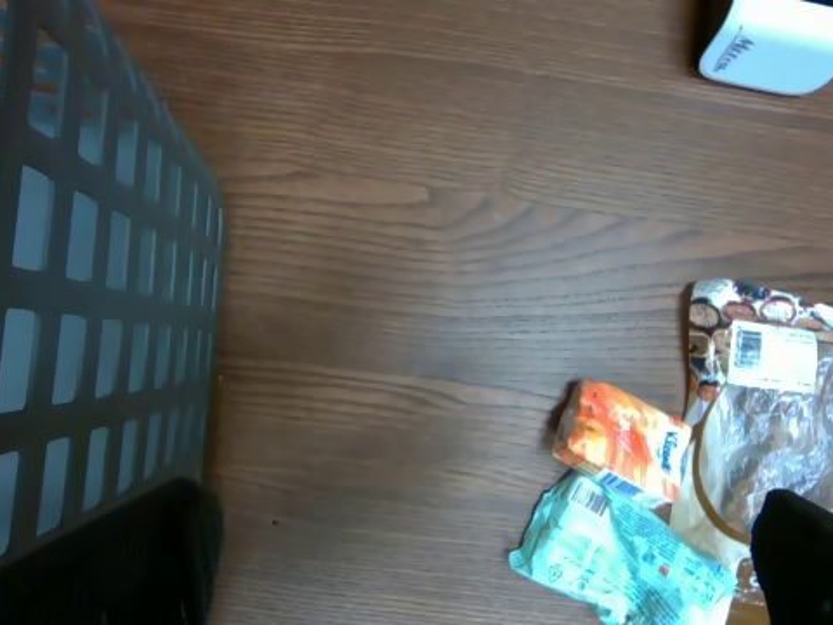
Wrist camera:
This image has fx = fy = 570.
What's the planar correction from the current tool axis to the teal packet seen at (603, 552)? Right: 7 cm, down: 20 cm
How far should I advance the hand so its fingertips are level with the teal packet seen at (603, 552)? Around 17 cm
